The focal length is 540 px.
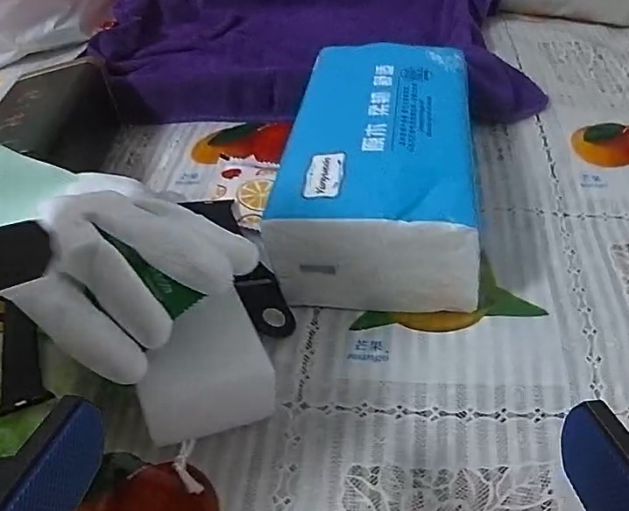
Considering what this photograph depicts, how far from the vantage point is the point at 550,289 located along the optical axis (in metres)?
0.236

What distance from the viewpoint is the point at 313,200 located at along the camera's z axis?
0.216 m

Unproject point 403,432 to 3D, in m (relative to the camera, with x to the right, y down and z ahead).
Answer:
(0.034, 0.069, 0.200)

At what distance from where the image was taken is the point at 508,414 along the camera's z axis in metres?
0.197

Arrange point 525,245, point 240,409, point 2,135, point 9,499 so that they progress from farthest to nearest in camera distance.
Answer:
point 2,135
point 525,245
point 240,409
point 9,499

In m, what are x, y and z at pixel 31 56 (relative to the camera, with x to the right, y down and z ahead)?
(-0.338, -0.235, 0.548)

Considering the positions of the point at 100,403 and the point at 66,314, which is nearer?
the point at 66,314

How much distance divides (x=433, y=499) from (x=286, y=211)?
125 mm

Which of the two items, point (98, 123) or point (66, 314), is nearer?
point (66, 314)

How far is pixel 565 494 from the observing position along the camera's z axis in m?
0.168

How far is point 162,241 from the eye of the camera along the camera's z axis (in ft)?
0.619

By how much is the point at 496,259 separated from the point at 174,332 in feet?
0.507

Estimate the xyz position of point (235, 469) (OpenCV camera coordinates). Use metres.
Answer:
(-0.031, 0.084, 0.198)

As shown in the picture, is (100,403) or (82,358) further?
(100,403)

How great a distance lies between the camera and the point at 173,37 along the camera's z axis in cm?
49.3

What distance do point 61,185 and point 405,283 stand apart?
0.185 m

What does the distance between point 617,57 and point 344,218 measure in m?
0.342

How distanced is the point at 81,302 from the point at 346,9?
406 mm

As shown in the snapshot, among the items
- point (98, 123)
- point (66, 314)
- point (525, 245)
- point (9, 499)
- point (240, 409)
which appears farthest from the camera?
point (98, 123)

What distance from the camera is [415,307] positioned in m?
0.237

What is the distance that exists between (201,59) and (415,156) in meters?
0.290

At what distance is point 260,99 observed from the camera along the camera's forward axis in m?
0.356

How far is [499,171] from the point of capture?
29.8cm
